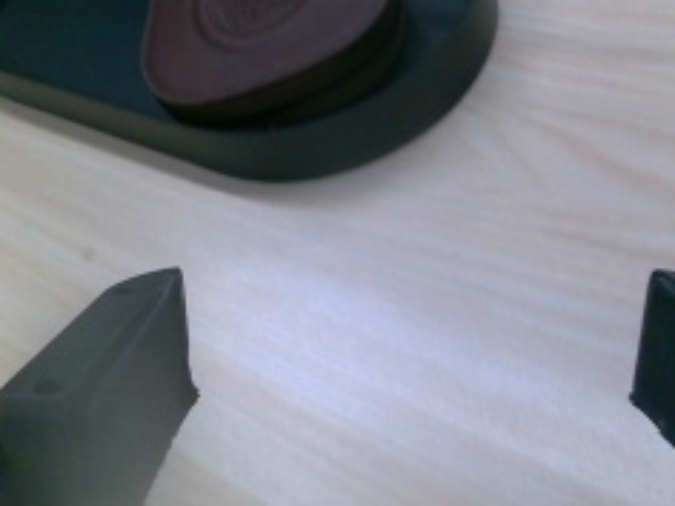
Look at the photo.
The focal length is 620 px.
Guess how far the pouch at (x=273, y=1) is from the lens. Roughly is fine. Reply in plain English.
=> It's about 23 centimeters away.
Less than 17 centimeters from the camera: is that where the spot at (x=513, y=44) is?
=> No.
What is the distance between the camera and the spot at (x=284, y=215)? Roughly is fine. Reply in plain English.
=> The camera is 23 centimeters from the spot at (x=284, y=215).
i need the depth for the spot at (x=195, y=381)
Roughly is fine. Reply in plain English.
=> Close to 20 centimeters.
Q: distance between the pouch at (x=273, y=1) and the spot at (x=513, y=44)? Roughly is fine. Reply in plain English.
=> It comes to 9 centimeters.
